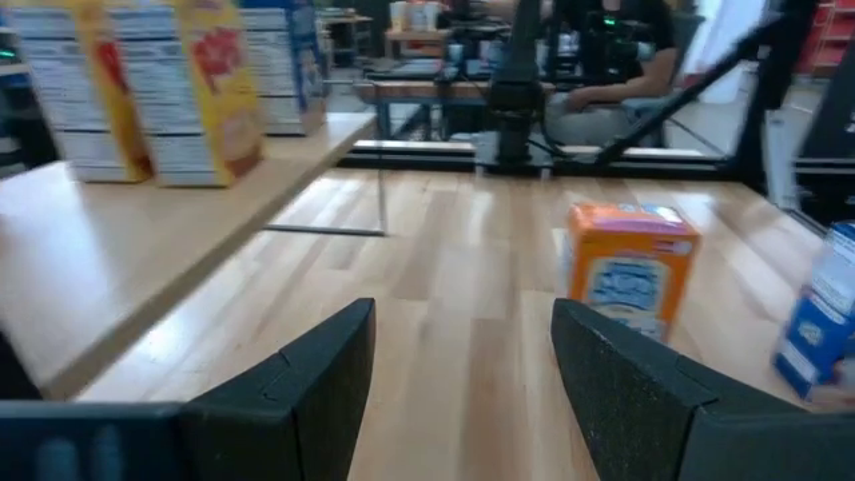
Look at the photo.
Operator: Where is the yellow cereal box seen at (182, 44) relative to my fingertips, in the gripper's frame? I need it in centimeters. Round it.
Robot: 14 cm left, 8 cm up, 15 cm forward.
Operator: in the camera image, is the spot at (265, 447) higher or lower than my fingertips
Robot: Lower.
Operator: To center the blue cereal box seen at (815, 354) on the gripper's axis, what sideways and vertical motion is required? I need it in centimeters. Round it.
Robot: 25 cm right, 11 cm down.
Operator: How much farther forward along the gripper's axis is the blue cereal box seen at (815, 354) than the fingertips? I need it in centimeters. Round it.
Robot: About 15 cm.
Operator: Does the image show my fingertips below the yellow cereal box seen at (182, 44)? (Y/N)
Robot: Y.
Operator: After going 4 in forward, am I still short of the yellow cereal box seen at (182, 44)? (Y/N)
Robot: Y.
